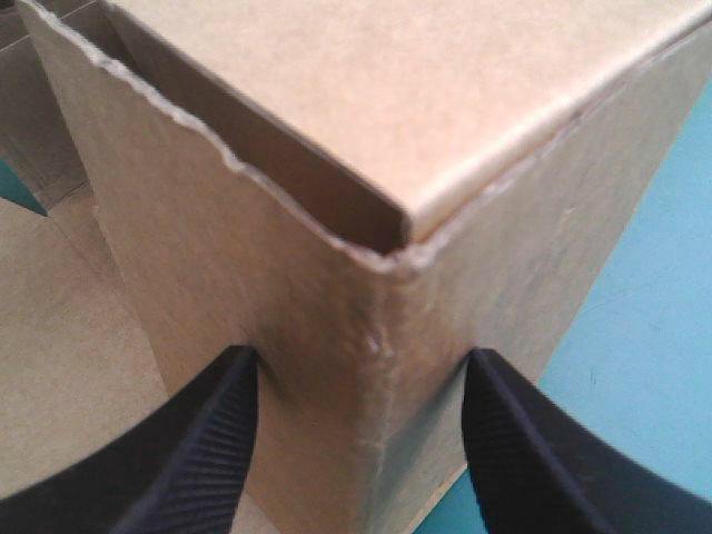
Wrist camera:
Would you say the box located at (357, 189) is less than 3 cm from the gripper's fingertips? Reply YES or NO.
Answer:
NO
